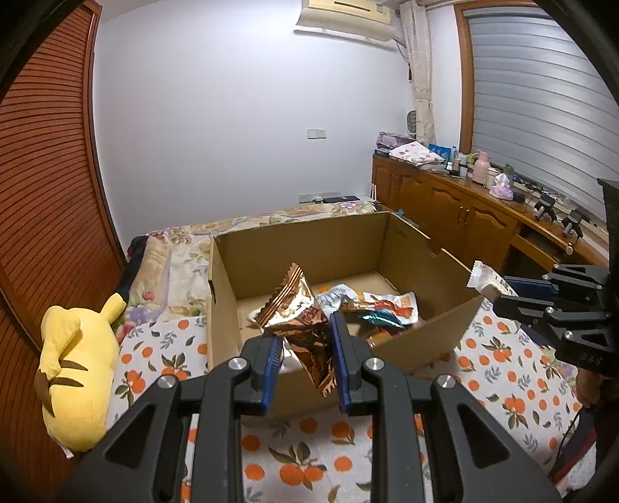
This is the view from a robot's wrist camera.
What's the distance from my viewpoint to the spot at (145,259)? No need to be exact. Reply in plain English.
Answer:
From the viewpoint of this photo, the spot at (145,259) is 0.8 m away.
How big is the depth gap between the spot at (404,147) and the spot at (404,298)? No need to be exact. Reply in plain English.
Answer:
The depth gap between the spot at (404,298) and the farther spot at (404,147) is 1.4 m.
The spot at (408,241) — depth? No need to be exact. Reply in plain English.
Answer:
In camera coordinates, the spot at (408,241) has a depth of 0.4 m.
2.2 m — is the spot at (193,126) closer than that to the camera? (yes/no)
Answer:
Yes.
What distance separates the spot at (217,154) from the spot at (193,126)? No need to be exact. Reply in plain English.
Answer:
Going straight from the spot at (217,154) to the spot at (193,126) covers 0.3 m.
